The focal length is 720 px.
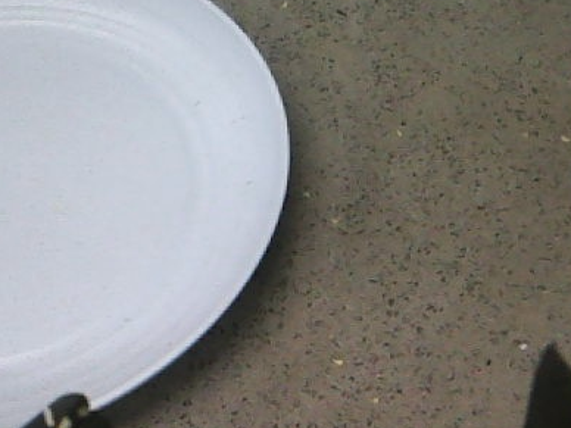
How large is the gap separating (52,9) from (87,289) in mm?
140

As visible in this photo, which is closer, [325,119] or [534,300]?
[534,300]

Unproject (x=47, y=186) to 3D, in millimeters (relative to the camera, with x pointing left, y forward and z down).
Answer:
(94, 290, -11)

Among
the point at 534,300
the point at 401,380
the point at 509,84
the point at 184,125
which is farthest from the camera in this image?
the point at 509,84

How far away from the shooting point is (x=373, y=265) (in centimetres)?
28.0

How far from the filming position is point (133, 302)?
0.858 ft

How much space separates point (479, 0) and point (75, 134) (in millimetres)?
210

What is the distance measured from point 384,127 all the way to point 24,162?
15.2 centimetres

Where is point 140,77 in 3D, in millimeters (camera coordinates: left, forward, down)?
(63, 320, -59)

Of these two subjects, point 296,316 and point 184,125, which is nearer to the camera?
point 296,316

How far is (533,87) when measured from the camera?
1.110ft

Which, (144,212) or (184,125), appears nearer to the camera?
(144,212)

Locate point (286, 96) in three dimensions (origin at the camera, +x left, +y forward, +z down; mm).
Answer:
(0, 329, -53)

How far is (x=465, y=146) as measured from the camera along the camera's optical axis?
316 mm

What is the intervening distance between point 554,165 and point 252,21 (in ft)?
0.51

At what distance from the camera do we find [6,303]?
0.26 m

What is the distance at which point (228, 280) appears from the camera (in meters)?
0.25

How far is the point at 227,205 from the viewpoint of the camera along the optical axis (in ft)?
0.91

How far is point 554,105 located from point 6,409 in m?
0.26

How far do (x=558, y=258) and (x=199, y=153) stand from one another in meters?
0.15

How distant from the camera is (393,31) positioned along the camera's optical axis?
1.164 feet

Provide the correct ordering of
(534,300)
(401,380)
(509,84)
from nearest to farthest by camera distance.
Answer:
(401,380)
(534,300)
(509,84)

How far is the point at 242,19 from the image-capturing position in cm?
35.5
